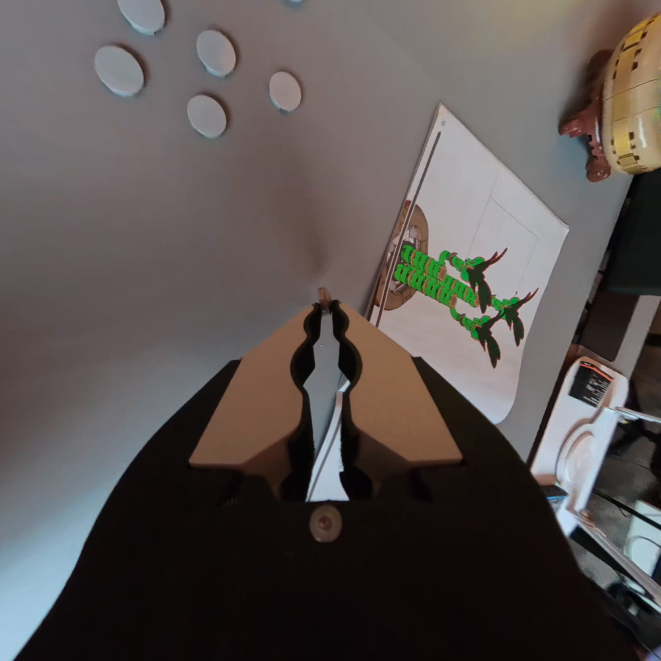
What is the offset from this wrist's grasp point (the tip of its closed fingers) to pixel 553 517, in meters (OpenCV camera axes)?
(0.045, 0.050, -0.099)

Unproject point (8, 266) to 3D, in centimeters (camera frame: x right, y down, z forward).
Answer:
(-12.5, -2.5, 10.8)

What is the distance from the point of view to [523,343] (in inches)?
10.14

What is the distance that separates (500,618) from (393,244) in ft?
0.56

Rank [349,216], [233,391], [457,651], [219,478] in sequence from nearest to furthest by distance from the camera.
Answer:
1. [457,651]
2. [219,478]
3. [233,391]
4. [349,216]

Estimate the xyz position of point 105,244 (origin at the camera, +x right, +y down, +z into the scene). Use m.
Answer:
(-0.097, -0.037, 0.119)

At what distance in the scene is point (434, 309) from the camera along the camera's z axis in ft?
0.66

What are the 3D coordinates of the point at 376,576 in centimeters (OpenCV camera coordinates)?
(0.7, 3.9, 4.4)

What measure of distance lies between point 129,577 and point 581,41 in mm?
397

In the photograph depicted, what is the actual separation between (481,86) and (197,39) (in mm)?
179

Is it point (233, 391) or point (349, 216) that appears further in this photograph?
point (349, 216)

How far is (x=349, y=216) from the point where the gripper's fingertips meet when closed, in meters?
0.06

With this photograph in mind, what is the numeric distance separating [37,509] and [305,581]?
15.8 centimetres

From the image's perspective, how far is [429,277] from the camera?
196mm

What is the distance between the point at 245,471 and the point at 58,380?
0.12 metres

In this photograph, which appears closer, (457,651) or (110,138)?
(457,651)

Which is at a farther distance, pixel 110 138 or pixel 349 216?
pixel 349 216

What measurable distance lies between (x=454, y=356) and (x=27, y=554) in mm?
264

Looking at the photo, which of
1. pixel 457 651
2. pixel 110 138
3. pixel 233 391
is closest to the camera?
pixel 457 651

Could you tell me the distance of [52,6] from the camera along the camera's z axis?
0.10 meters

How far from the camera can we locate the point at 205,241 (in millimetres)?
135

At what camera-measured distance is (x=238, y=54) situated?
5.02 inches

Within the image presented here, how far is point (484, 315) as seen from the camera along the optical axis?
0.746 ft

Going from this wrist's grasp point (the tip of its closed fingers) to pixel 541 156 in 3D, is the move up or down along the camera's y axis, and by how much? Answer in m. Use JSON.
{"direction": "up", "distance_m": 0.128}

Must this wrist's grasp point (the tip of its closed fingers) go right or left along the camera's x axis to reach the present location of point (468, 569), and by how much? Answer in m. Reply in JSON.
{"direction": "right", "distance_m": 0.024}

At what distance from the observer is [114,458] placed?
13.5cm

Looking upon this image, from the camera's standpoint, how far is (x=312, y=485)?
7.33 inches
